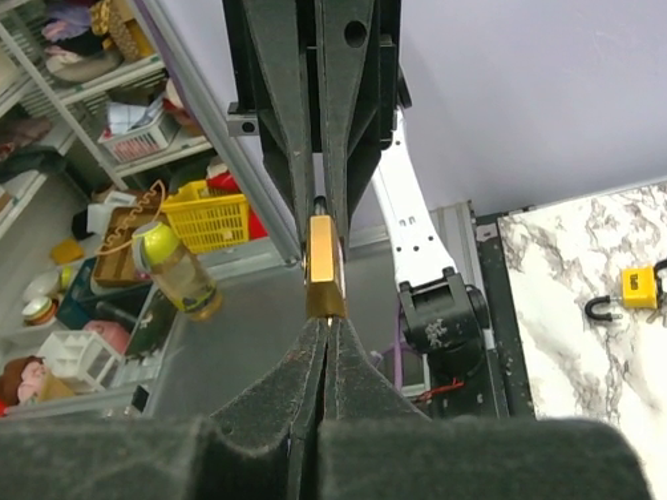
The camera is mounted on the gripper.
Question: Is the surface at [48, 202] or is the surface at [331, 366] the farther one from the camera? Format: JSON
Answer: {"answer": "surface at [48, 202]"}

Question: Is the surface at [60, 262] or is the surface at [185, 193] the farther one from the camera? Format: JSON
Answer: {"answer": "surface at [60, 262]"}

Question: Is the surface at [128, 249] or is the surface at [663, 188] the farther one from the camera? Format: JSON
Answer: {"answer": "surface at [128, 249]"}

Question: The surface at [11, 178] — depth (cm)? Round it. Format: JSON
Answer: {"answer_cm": 225}

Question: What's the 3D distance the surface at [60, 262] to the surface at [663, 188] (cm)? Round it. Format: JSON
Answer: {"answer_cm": 264}

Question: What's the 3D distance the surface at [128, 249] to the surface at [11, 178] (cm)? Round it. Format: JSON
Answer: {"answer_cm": 63}

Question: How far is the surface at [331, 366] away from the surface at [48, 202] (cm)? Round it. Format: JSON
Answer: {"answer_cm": 296}

